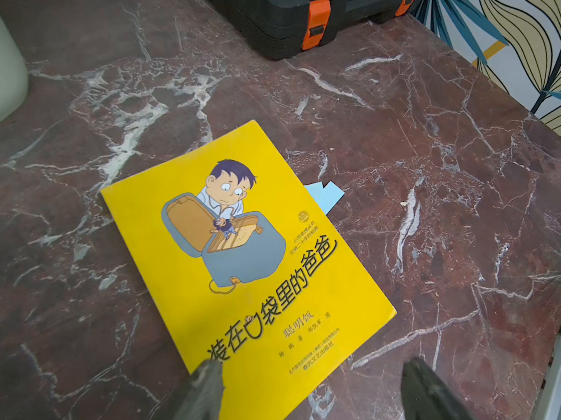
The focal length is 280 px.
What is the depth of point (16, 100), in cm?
24.8
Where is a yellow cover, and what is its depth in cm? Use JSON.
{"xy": [271, 301], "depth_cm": 21.7}
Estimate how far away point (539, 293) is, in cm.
30.9
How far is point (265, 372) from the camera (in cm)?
19.6
